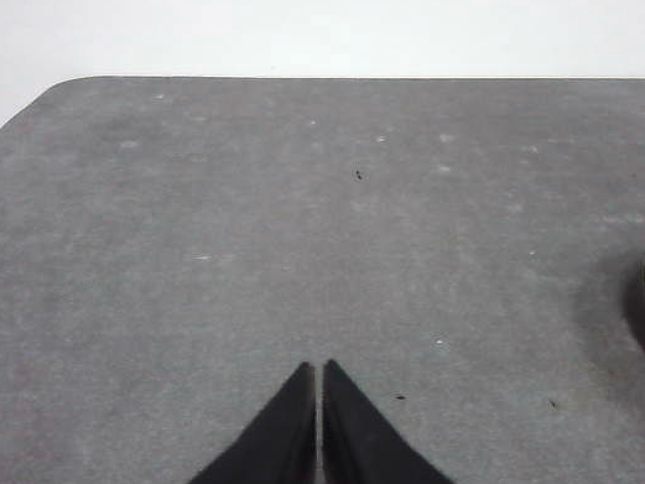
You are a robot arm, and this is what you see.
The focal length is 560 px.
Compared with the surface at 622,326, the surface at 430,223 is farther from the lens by 91 millimetres.
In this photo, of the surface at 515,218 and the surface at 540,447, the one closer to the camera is the surface at 540,447.
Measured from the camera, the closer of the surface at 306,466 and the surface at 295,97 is the surface at 306,466.
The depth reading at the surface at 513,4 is 661 millimetres.
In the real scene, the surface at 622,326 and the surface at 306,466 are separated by 277 millimetres, point to point.
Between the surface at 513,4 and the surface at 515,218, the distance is 364 millimetres.
